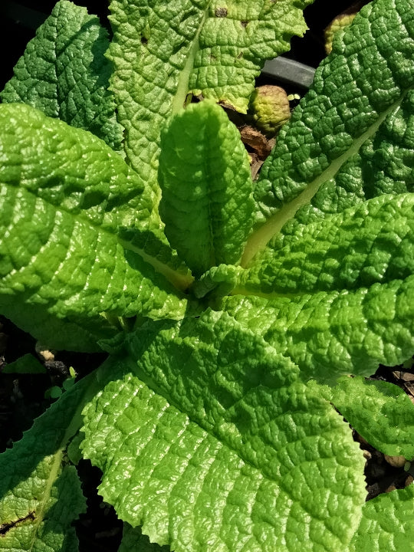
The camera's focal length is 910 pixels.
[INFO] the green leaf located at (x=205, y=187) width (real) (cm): 3
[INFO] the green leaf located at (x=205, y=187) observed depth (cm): 29
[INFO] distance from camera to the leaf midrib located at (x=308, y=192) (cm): 34
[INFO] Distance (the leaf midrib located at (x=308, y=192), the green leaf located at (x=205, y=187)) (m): 0.06
